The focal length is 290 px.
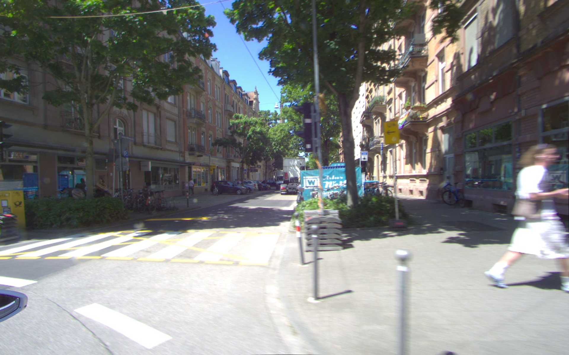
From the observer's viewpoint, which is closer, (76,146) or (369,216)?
(369,216)

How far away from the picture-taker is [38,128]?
1455cm

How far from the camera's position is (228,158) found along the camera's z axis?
143 feet

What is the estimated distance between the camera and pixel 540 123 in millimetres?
7978

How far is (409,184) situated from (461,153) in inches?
269

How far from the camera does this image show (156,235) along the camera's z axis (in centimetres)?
879

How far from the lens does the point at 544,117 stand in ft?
26.2

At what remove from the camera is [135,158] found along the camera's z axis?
20693 millimetres

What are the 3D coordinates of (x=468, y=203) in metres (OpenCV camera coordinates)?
(7.08, 0.74, 11.18)

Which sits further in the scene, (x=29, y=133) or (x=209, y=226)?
(x=29, y=133)

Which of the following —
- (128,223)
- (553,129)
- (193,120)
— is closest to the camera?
(553,129)

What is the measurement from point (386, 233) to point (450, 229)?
66.9 inches

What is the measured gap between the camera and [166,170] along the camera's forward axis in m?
28.2

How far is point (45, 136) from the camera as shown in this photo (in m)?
15.1

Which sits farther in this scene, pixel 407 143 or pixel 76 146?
pixel 407 143

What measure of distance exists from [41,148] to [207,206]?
27.9 feet

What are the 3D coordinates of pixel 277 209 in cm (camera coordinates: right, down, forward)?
(-40, 140, 1631)

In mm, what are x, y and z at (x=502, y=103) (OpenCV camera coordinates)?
(6948, -2432, 9286)

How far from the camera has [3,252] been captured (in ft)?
22.1

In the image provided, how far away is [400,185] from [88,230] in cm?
1862

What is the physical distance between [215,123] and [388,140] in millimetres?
34646

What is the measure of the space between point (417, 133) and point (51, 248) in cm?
1702

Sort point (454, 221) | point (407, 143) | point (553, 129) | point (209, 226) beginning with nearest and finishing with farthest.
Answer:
1. point (553, 129)
2. point (454, 221)
3. point (209, 226)
4. point (407, 143)
